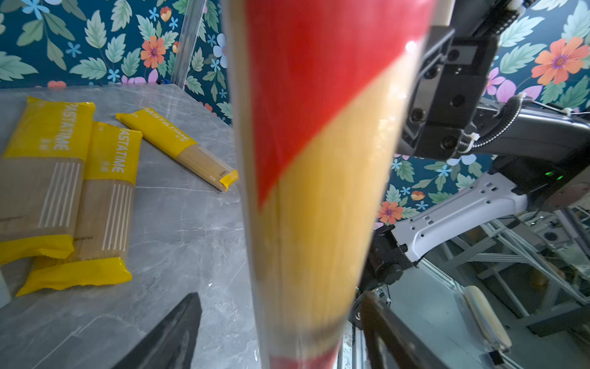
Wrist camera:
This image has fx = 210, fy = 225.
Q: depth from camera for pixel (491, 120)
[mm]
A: roughly 220 mm
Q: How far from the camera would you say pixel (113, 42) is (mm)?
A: roughly 498 mm
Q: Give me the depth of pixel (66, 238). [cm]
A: roughly 23.8 cm
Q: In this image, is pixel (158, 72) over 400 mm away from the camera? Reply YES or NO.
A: YES
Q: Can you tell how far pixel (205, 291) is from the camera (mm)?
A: roughly 312 mm
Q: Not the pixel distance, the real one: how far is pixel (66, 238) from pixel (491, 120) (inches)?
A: roughly 19.3 in
